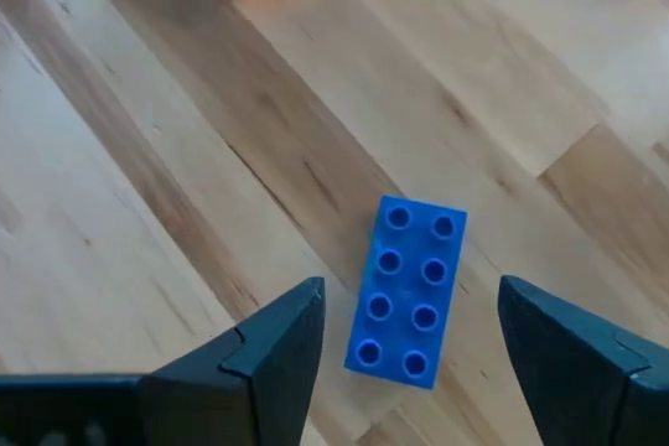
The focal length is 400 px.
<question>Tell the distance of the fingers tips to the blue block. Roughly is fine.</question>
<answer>About 33 mm.</answer>
